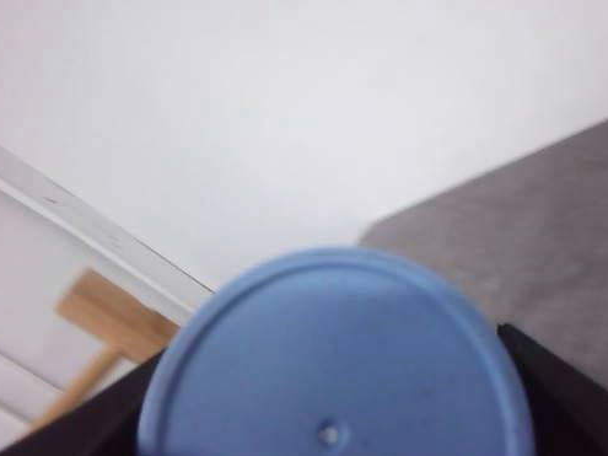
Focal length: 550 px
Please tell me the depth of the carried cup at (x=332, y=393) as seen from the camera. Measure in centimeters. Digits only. 8.8
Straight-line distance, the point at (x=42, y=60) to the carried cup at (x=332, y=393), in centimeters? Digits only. 142.0
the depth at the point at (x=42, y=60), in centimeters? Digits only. 131.2
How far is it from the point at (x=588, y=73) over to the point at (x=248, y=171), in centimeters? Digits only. 75.0
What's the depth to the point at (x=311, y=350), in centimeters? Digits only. 9.1
